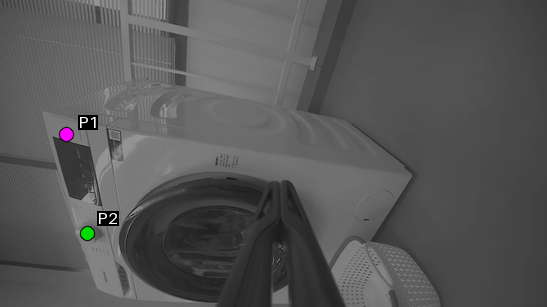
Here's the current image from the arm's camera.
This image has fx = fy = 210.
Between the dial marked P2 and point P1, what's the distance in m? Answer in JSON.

{"result_m": 0.211}

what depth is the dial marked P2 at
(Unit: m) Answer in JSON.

{"result_m": 0.423}

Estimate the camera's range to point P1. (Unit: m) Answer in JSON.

{"result_m": 0.353}

